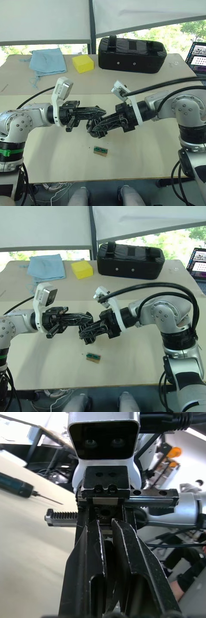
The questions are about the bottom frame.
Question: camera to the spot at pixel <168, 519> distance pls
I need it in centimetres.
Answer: Roughly 32.0 cm

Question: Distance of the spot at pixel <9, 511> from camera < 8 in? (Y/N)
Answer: N

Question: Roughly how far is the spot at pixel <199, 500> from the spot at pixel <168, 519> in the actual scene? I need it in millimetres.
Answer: Roughly 60 mm

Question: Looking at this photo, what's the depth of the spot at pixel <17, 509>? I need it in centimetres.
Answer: Roughly 37.7 cm

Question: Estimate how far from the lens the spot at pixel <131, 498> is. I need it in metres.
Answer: Roughly 0.130 m

